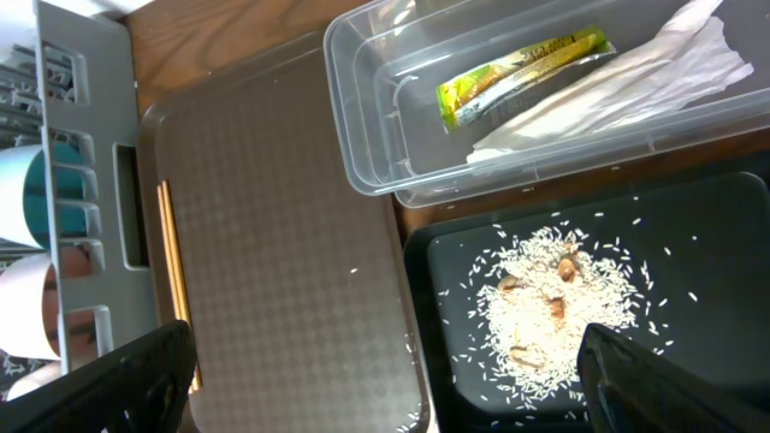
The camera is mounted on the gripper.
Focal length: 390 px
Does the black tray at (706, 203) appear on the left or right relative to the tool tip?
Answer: Right, judging by the image.
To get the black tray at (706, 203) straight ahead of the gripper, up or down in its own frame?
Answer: Move the gripper down.
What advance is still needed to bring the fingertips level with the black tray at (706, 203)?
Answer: The black tray at (706, 203): 186 mm.
